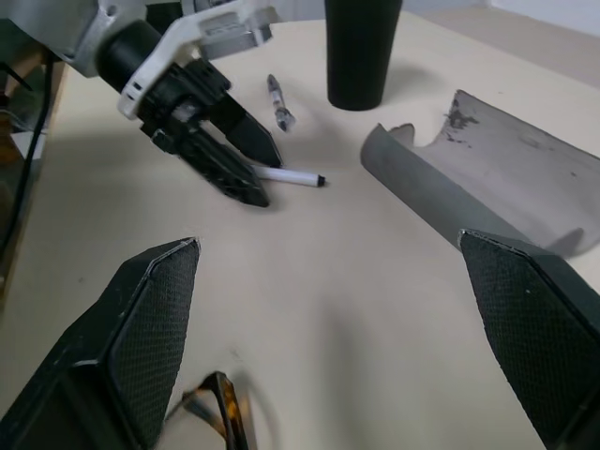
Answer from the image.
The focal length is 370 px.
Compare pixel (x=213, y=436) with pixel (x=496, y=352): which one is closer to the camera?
pixel (x=496, y=352)

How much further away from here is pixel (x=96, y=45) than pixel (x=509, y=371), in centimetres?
16

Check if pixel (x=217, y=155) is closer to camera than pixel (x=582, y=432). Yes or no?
no

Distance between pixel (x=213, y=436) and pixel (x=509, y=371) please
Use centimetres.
13

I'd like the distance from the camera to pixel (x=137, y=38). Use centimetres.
24

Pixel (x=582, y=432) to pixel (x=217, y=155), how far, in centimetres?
24

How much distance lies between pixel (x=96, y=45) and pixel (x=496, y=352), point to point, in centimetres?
27

